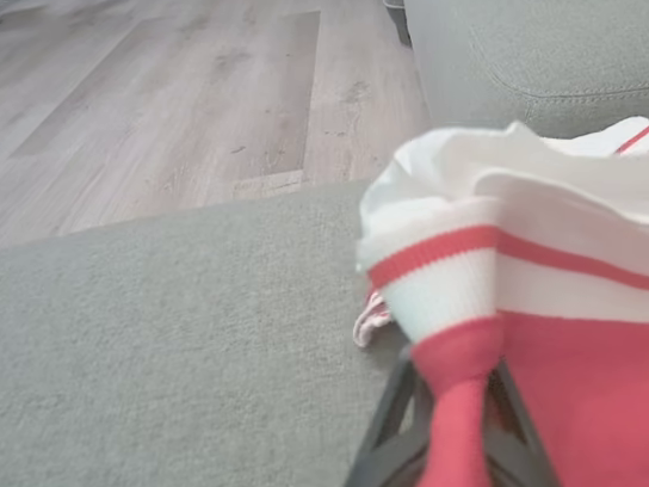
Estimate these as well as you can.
1. Range to pixel column 59, row 211? Measure in m.
1.27
2. How far away does pixel column 511, row 99 sit from the point where this was shot? Measure in m.
0.51
3. distance camera pixel column 174, row 23
Measure in m.
2.40
4. Measure pixel column 59, row 211 to pixel column 174, row 23, straight line. Measure in m.
1.36
5. please estimate depth for pixel column 119, row 13
Measure in m.
2.69
6. what depth is pixel column 603, row 68 at
Measure in m.
0.48
7. Roughly how far is pixel column 511, row 99 from pixel column 119, row 13 in the actual scene? Measure in m.
2.52
